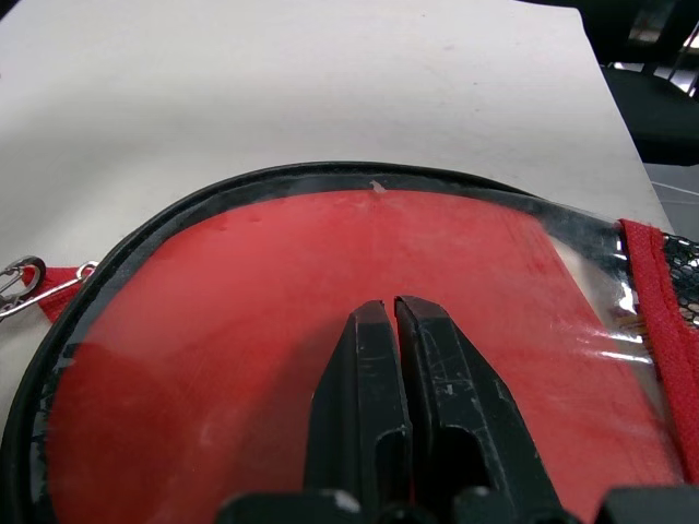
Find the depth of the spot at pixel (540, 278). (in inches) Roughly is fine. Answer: I'd say 5 inches.
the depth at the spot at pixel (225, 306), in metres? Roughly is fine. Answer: Close to 0.12 metres.
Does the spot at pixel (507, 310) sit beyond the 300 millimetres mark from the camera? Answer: no
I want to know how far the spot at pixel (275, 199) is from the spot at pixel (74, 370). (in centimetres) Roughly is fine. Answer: Looks like 8 centimetres.
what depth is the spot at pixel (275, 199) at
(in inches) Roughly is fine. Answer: I'd say 6 inches.
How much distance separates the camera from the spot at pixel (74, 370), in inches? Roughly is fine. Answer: 4 inches, roughly.
